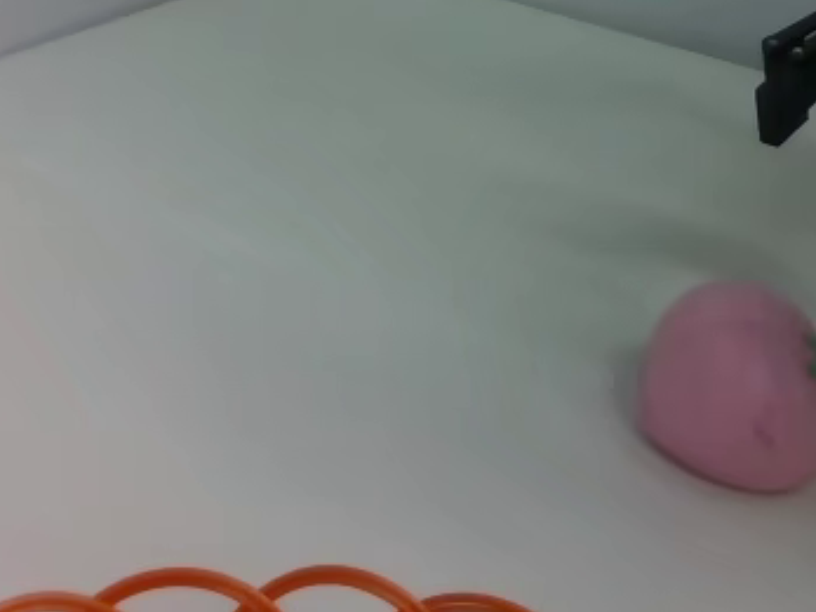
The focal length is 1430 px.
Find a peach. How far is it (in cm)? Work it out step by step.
Pixel: (744, 389)
Endpoints: (714, 480), (776, 293)
Apparent span = √((776 − 714)² + (480 − 293)²) = 197 px
Actual span ≈ 5.7 cm
Depth = focal length × actual span ÷ apparent span = 1430 × 5.7 ÷ 197 = 41.4 cm
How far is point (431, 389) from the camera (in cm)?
43.7
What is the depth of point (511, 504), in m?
0.390
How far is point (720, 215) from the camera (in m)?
0.606
